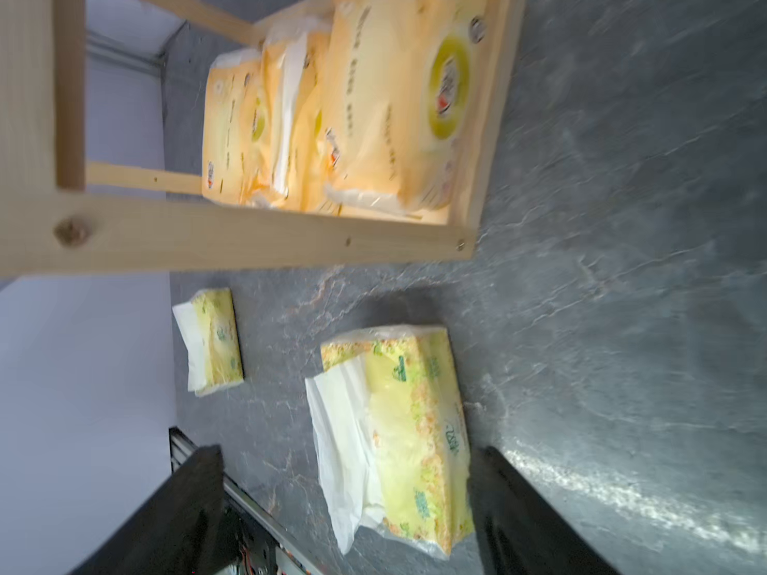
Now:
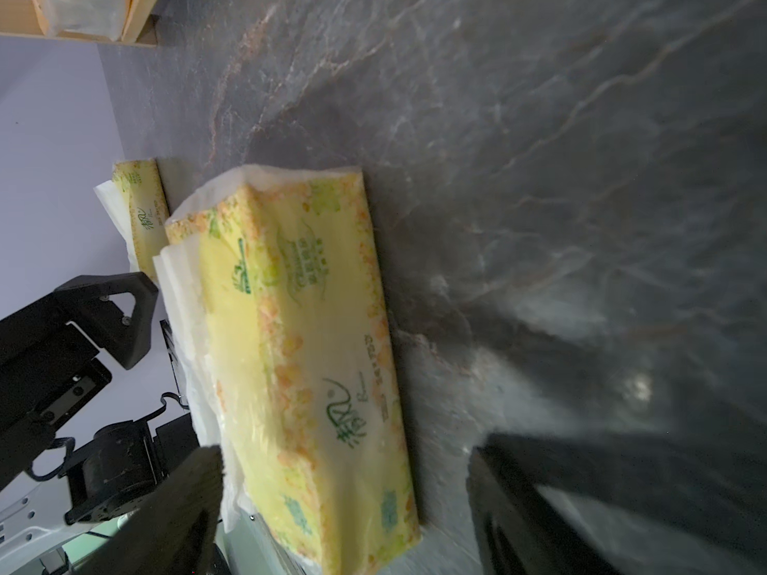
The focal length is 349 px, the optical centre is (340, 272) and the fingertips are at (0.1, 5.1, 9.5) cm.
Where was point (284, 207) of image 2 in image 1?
[425, 343]
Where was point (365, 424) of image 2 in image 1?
[458, 445]
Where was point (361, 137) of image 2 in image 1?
[444, 313]
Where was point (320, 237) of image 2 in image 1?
[436, 356]
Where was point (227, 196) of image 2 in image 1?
[398, 337]
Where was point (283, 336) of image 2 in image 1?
[429, 398]
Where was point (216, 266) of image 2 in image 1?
[379, 369]
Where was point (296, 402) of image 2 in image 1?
[434, 430]
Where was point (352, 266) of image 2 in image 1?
[448, 369]
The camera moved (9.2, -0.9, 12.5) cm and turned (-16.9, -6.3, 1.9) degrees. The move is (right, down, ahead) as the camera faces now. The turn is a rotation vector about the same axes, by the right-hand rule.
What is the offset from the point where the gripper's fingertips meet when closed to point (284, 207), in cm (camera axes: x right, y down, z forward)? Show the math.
Same point in image 1: (425, 343)
Lens distortion: small
Corrected for the turn = (425, 343) rotated by (16.9, 6.3, -1.9) degrees = (466, 236)
Shift in x = 466 - 284 = 182 px
Pixels from centre = 466 - 340 = 126 px
Depth = (focal length * move right - pixels from centre * move ahead) / shift = (349 * 9.2 - 126 * 12.5) / 182 = (3210.8 - 1575) / 182 = 1635.8 / 182 = 9.0 cm
Right of the camera = (x - centre x) * depth / focal length = (284 - 340) * 9.0 / 349 = -1.4 cm
Down from the camera = (y - centre y) * depth / focal length = (207 - 272) * 9.0 / 349 = -1.7 cm
From the fingertips = (right, down, depth) - fingertips = (-1.4, -1.7, 9.0) - (0.1, 5.1, 9.5) = (-1.5, -6.8, -0.5) cm
Would closing now pinch that exact spot? no
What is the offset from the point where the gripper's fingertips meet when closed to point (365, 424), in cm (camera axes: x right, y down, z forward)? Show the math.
Same point in image 1: (458, 445)
Lens distortion: small
Corrected for the turn = (458, 445) rotated by (16.9, 6.3, -1.9) degrees = (493, 330)
Shift in x = 493 - 365 = 128 px
Pixels from centre = 493 - 340 = 153 px
Depth = (focal length * move right - pixels from centre * move ahead) / shift = (349 * 9.2 - 153 * 12.5) / 128 = (3210.8 - 1912.5) / 128 = 1298.3 / 128 = 10.1 cm
Right of the camera ~ 0.7 cm
Down from the camera ~ 4.1 cm
From the fingertips = (right, down, depth) - fingertips = (0.7, 4.1, 10.1) - (0.1, 5.1, 9.5) = (0.6, -1.0, 0.6) cm
Would closing now pinch that exact spot? maybe
